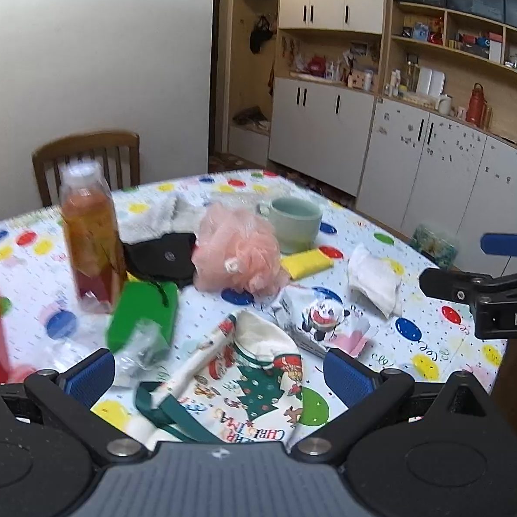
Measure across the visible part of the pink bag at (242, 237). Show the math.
True size ≈ 10.9 cm
Endpoints: (239, 290), (244, 209)
Apparent size = √((244 − 239)² + (290 − 209)²) = 81 px
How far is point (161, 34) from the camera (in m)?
1.096
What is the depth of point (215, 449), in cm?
5.9
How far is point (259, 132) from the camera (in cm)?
284.2
